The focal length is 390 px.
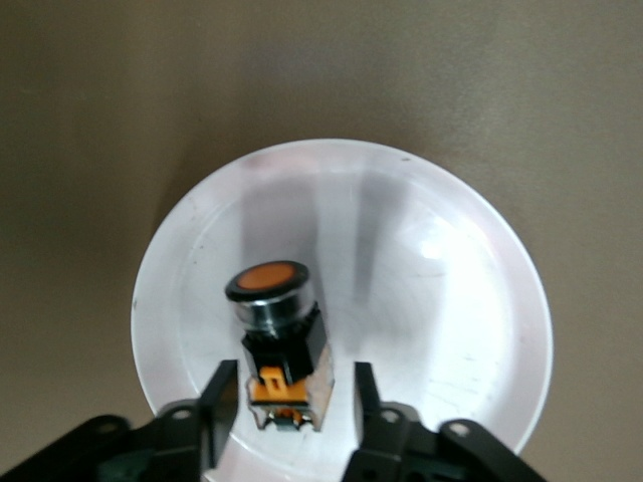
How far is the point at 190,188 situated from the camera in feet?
0.599

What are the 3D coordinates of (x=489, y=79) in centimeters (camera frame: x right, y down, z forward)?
(6.7, -6.6, 15.7)

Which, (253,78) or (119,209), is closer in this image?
(253,78)

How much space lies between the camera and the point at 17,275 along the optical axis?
8.05 inches

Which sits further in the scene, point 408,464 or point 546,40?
point 546,40

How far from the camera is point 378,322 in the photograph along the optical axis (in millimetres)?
184

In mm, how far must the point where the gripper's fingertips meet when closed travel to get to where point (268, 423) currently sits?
19

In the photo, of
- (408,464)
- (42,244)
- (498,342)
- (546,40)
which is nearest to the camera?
(408,464)

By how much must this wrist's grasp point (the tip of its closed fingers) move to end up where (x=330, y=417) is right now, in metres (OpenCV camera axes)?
(0.014, 0.029, 0.033)

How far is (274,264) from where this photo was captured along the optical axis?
0.165 metres

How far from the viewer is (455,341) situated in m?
0.180

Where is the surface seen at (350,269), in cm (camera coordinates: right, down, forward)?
(1.2, 1.2, 18.0)

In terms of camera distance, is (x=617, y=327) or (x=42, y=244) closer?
(x=617, y=327)

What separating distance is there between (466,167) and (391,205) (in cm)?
3.6

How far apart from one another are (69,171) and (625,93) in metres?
0.247

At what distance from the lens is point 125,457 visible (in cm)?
10.4

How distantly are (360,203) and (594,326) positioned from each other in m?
0.118

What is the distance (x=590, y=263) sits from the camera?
16.7 cm

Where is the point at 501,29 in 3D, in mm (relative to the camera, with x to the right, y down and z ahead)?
(70, -85, 152)

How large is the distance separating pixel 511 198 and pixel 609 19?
0.074 meters

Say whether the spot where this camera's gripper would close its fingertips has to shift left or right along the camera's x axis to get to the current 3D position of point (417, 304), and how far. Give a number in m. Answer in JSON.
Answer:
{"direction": "right", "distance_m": 0.054}

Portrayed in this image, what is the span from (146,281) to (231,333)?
0.156 ft

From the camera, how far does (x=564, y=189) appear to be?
16.2cm

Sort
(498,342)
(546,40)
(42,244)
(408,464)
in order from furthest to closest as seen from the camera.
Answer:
(42,244) → (498,342) → (546,40) → (408,464)

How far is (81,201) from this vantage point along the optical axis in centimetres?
19.1

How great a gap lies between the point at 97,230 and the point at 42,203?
32 mm

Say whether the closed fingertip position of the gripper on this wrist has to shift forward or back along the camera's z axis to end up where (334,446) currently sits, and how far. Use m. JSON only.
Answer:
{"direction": "forward", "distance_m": 0.036}
